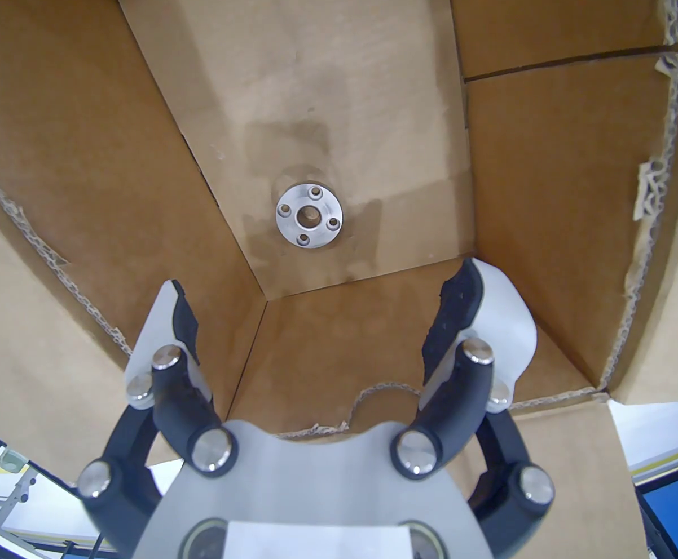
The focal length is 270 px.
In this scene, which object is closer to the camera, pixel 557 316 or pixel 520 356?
pixel 520 356

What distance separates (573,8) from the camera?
0.084 m

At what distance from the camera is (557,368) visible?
154mm

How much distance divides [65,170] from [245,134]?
0.127 metres

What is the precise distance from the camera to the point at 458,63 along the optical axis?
182 mm

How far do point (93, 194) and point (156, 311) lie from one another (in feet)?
0.278

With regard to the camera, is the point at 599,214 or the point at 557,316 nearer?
the point at 599,214

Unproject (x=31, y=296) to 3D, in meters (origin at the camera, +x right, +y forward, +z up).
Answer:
(-0.132, 0.101, -0.008)

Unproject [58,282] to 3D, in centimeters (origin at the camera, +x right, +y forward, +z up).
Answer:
(-12.2, 10.5, -0.2)

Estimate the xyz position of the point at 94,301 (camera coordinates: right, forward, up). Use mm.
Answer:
(-113, 115, -10)

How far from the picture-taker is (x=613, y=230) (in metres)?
0.106

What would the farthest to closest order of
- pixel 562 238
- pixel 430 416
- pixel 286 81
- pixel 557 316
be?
pixel 286 81 → pixel 557 316 → pixel 562 238 → pixel 430 416

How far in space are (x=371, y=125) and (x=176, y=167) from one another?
0.154 metres

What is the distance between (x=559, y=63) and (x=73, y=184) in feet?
0.737

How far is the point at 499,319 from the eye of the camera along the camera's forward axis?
0.083 metres

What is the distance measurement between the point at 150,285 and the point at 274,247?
0.125 m

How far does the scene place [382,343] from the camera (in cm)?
20.7

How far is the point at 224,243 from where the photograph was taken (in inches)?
9.29

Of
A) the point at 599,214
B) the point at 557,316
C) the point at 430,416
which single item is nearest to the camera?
the point at 430,416

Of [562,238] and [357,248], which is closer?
[562,238]

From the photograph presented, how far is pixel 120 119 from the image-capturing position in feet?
0.485

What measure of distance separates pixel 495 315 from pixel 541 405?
10.2 centimetres

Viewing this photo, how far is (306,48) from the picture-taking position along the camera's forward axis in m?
0.176
